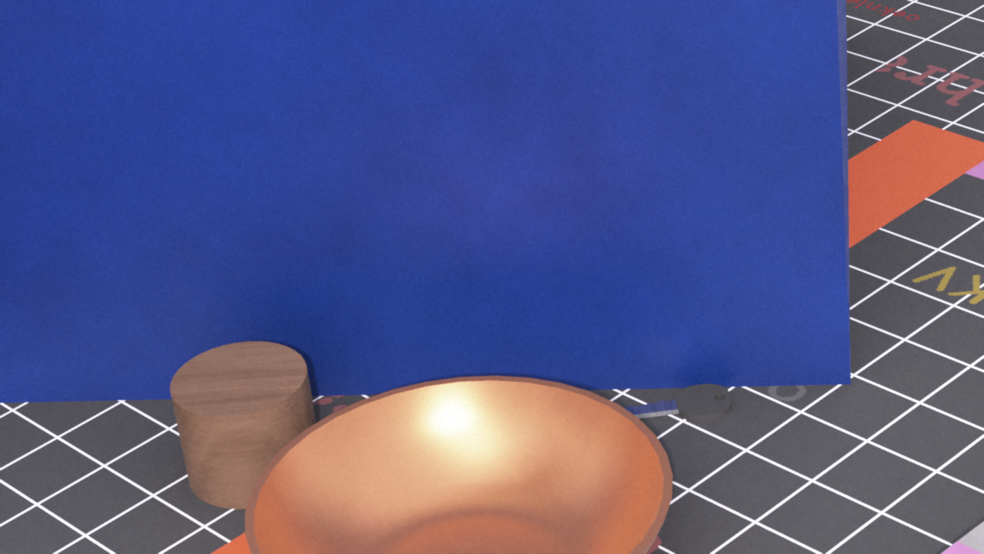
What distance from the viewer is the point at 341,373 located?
896 mm

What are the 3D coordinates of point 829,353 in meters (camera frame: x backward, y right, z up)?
(-0.866, 0.121, -0.027)

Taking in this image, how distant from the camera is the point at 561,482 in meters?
0.818

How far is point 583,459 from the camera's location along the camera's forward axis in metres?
0.816

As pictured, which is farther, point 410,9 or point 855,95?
point 855,95

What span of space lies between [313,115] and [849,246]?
237 mm

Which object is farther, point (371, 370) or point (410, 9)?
point (371, 370)

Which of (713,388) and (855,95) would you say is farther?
(855,95)

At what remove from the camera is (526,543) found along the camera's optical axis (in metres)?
0.804

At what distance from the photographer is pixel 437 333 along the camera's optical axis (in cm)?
88.2

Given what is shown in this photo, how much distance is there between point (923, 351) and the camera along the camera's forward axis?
0.885 metres

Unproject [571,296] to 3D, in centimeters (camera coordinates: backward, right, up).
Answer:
(-86.6, 2.8, -0.7)

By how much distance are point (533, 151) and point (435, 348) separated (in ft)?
0.299

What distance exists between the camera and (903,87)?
1068 millimetres

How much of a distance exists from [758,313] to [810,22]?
0.115 m

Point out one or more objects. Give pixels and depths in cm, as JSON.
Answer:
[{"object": "key", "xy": [690, 404], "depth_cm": 86.6}]

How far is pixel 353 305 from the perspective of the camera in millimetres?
880

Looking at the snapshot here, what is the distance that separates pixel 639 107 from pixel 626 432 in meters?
0.111
